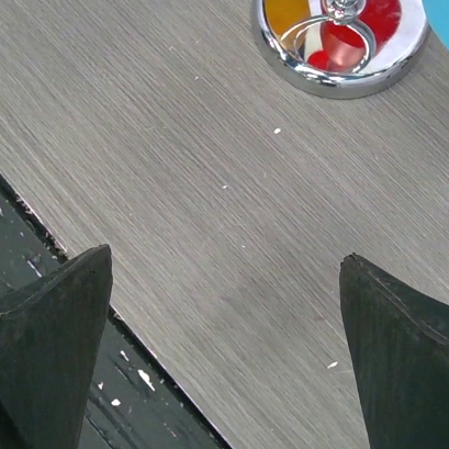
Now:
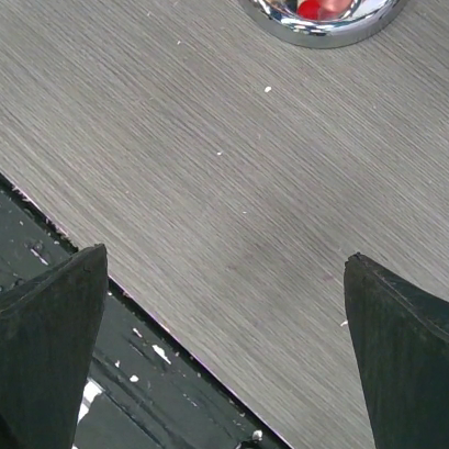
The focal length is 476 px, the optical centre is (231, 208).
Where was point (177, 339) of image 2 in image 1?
[163, 366]
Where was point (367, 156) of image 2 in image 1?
[366, 204]
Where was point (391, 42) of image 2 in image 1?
[397, 99]
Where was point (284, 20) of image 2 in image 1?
[299, 67]
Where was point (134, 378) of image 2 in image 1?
[116, 402]
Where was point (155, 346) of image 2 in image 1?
[140, 371]
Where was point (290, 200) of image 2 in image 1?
[288, 239]
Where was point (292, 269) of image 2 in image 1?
[284, 307]
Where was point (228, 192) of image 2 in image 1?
[229, 225]
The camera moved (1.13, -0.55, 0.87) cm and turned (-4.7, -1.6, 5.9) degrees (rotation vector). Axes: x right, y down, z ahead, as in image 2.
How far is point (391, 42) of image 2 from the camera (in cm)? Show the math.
Same point in image 1: (397, 99)
Lens distortion: small
With the camera's turn undone = (397, 99) rotated by (4.7, 1.6, -5.9) degrees = (402, 38)
Parallax in x = 402 - 391 = 11 px
Pixels from centre = 402 - 231 = 171 px
Depth = (focal length * move right - pixels from centre * move ahead) / parallax = (476 * 1.13 - 171 * 0.87) / 11 = (537.88 - 148.77) / 11 = 389.11 / 11 = 35.4 cm
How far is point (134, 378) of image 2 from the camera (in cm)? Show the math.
Same point in image 1: (116, 402)
Lens distortion: small
With the camera's turn undone = (116, 402) rotated by (4.7, 1.6, -5.9) degrees = (151, 367)
Parallax in x = 151 - 134 = 17 px
Pixels from centre = 151 - 231 = -80 px
Depth = (focal length * move right - pixels from centre * move ahead) / parallax = (476 * 1.13 - (-80) * 0.87) / 17 = (537.88 - (-69.6)) / 17 = 607.48 / 17 = 35.7 cm
